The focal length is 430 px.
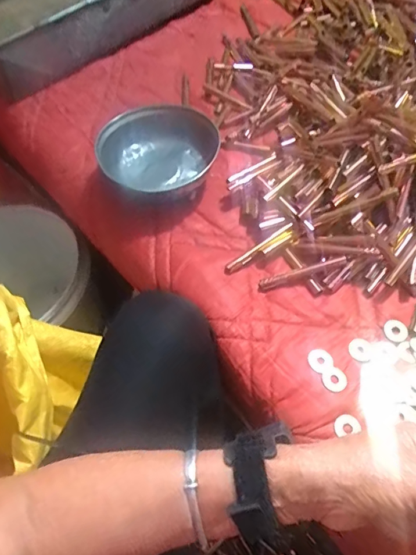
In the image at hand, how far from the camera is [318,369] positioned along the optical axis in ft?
1.294

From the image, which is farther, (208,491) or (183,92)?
(183,92)

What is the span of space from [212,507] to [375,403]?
0.592 ft

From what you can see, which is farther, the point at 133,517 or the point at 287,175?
the point at 287,175

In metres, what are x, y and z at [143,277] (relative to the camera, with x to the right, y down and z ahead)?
(-0.071, 0.000, 0.475)

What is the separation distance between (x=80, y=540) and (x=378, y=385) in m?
0.270

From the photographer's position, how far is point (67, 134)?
622mm

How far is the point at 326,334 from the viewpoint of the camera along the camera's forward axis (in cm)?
41.7

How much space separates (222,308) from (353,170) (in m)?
0.201

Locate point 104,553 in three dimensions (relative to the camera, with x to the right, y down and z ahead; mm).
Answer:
(-67, 179, 280)

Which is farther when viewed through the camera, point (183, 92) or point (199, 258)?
point (183, 92)

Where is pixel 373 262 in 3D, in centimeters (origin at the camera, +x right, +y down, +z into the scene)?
(17.1, -1.6, 44.5)

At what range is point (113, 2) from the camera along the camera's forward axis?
599 millimetres

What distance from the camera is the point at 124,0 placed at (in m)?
0.615

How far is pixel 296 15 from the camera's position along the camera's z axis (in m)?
0.694

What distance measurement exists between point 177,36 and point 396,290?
21.19 inches

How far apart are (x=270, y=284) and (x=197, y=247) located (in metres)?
0.092

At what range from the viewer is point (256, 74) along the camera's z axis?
60.5 cm

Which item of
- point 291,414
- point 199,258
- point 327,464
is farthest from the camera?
point 199,258

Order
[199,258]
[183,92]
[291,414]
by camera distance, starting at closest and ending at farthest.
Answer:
1. [291,414]
2. [199,258]
3. [183,92]

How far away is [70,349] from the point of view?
0.537 meters

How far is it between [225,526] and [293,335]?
0.607ft

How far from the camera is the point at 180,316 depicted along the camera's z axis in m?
0.397
